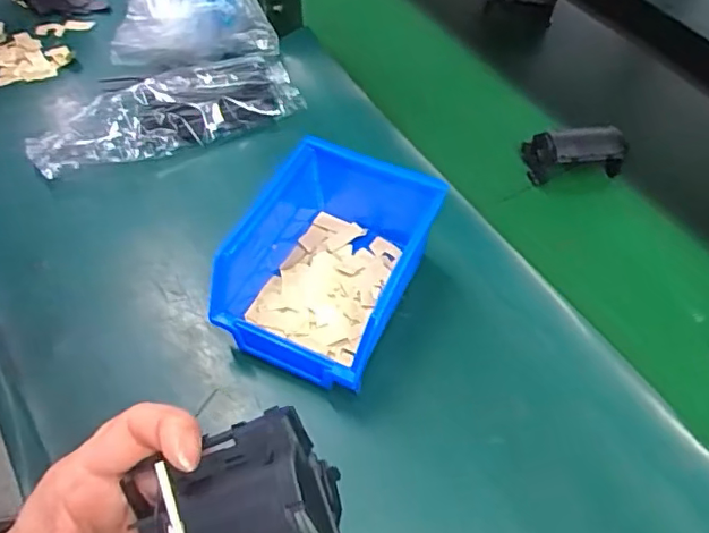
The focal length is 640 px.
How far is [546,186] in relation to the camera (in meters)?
0.522

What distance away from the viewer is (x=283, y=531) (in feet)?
0.688

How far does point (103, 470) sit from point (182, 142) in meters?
0.354

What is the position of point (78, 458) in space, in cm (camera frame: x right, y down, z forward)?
(-10.3, 7.1, 23.7)

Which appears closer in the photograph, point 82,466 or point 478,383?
point 82,466

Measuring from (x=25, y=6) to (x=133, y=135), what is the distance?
266 mm

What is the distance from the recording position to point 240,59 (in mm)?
581

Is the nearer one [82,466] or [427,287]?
[82,466]

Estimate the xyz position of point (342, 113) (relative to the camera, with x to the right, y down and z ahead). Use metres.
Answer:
(-0.010, -0.133, 0.558)

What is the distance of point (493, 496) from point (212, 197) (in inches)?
12.56

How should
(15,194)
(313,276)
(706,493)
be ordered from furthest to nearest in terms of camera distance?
(15,194), (313,276), (706,493)

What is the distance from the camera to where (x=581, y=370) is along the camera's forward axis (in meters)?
0.401

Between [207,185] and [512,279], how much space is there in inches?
10.37

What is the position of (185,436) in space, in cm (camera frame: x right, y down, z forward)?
(-5.9, 5.9, 22.4)

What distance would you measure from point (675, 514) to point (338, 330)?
0.225m

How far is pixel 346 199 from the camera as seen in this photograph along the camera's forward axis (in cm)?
47.3

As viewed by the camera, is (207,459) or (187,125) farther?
(187,125)

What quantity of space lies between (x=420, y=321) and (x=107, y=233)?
25.6 centimetres

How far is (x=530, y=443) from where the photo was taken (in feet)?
1.264

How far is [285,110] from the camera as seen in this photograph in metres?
0.555

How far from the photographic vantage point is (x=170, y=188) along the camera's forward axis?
0.533 m

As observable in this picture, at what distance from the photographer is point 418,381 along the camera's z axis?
1.353ft

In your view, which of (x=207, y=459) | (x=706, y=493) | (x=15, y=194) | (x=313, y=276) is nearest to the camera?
(x=207, y=459)
